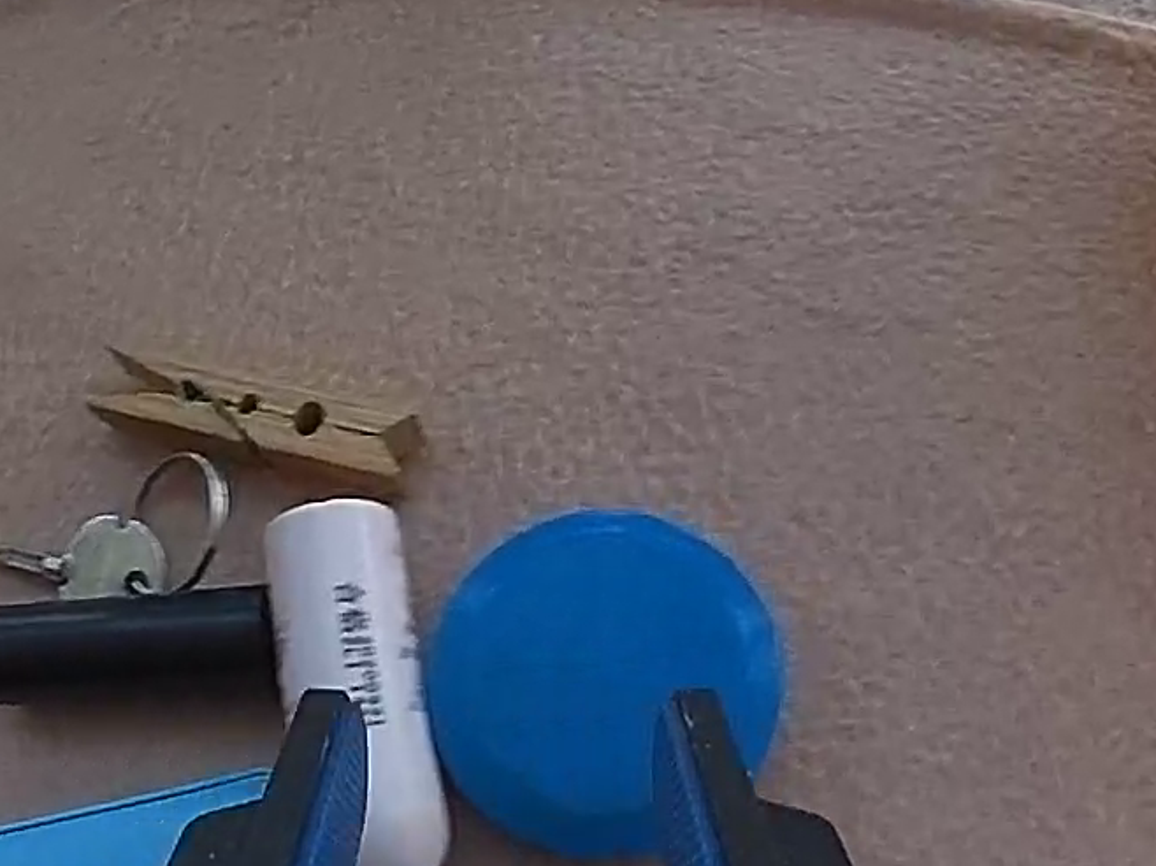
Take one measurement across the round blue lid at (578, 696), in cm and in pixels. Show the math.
Actual size: about 4.9 cm
Edges: (460, 789), (740, 569)
Apparent size = sqrt((740 - 460)^2 + (789 - 569)^2) = 356 px
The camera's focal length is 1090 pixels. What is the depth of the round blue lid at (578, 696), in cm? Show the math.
Distance = focal length * actual size / apparent size = 1090 * 4.9 / 356 = 15.0 cm
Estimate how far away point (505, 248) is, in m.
0.191
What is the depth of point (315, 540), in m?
0.152
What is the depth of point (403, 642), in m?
0.149
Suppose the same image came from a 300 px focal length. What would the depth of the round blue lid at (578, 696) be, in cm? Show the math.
Distance = focal length * actual size / apparent size = 300 * 4.9 / 356 = 4.1 cm
